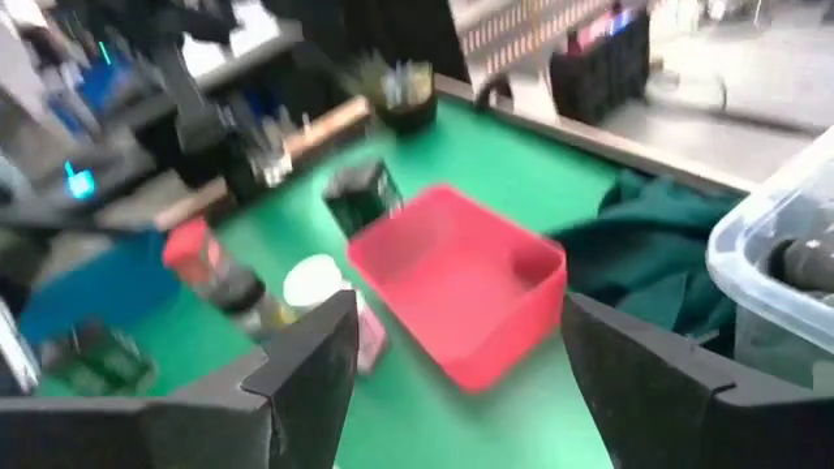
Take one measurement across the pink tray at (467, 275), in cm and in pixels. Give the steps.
Physical size ≈ 14.3 cm
Opposite edges: (405, 326), (518, 227)
Size in the image = √((518 - 405)² + (326 - 227)²) = 150 px
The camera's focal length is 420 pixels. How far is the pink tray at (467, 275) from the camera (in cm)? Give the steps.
Distance = focal length · physical size / size in the image = 420 · 14.3 / 150 = 40.0 cm
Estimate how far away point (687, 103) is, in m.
1.953
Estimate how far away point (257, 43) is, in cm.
98.6
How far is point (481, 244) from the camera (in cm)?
43.8
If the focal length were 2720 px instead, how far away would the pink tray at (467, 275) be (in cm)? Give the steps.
Distance = focal length · physical size / size in the image = 2720 · 14.3 / 150 = 259.3 cm
